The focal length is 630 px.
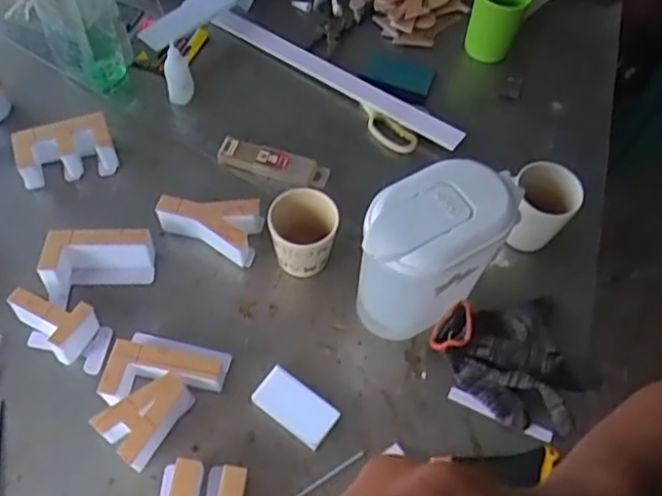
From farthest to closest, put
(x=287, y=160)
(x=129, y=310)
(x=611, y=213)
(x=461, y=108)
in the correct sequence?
(x=611, y=213) > (x=461, y=108) > (x=287, y=160) > (x=129, y=310)

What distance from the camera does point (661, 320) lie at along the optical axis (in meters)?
1.53

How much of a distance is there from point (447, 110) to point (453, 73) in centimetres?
5.5

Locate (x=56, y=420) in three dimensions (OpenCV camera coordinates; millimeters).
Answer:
(-278, 174, 639)

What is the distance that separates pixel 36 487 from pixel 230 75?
566mm

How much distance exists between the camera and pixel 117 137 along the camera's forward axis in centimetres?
86.4

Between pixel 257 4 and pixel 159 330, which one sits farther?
pixel 257 4

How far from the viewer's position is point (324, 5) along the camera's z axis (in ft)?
3.50

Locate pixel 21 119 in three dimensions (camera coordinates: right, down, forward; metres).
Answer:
(-0.439, -0.182, 0.888)

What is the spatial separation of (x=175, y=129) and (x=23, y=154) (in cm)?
19.5

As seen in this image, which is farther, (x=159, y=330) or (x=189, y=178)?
(x=189, y=178)

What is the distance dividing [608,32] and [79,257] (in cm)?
76.4

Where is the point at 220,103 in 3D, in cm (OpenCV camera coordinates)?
(-15.7, -20.4, 88.6)

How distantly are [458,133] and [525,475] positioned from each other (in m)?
0.43

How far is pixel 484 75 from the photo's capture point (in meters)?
0.91

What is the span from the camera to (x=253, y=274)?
0.75 m

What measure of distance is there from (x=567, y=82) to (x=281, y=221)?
1.491 ft

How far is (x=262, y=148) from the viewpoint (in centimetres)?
81.1

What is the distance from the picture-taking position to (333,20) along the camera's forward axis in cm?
100.9

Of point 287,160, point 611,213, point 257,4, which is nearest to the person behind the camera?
point 287,160

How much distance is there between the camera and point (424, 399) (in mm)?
670

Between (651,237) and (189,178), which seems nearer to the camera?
(189,178)

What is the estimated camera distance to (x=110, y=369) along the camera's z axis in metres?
0.63
